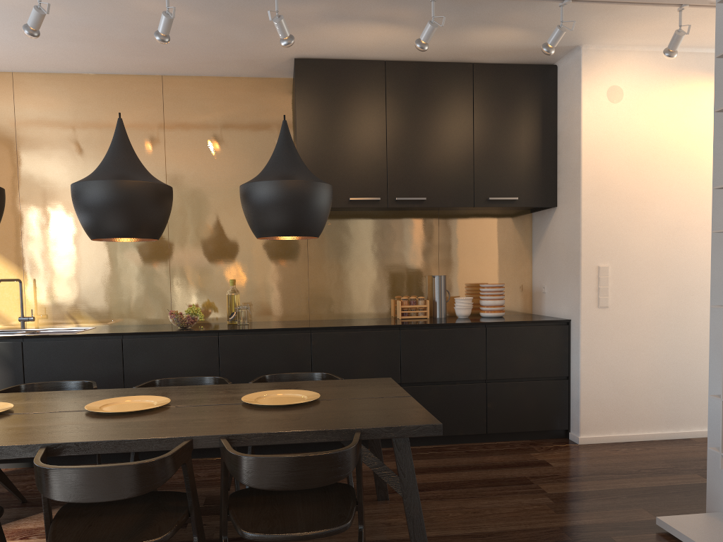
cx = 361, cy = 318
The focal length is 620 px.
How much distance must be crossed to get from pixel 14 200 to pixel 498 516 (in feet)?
13.4

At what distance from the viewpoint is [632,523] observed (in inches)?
121

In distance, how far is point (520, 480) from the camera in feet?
12.2

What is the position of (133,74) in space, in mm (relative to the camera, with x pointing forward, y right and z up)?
(4721, -1722, 1842)

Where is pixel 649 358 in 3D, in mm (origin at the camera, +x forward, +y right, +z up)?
(4509, 2078, -296)

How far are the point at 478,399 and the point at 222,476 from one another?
2.66 meters

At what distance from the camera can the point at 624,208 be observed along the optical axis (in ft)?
14.5

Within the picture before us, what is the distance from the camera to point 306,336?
14.2 ft

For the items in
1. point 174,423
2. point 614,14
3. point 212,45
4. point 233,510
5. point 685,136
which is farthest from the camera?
point 685,136

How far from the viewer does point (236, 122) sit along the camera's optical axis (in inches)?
191

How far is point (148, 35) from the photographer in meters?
3.98

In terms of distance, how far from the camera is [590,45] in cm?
429

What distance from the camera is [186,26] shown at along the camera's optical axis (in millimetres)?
3842

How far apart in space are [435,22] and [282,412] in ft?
7.58

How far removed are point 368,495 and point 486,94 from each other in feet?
9.83

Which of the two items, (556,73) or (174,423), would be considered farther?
(556,73)

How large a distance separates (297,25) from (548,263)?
8.39 ft

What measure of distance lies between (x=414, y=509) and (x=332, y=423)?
0.46m

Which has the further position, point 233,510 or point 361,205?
point 361,205

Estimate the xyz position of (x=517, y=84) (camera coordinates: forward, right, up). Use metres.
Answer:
(4.63, 1.16, 1.73)

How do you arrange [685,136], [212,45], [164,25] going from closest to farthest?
[164,25] < [212,45] < [685,136]

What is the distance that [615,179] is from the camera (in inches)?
173

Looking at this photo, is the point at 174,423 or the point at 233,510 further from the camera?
the point at 174,423
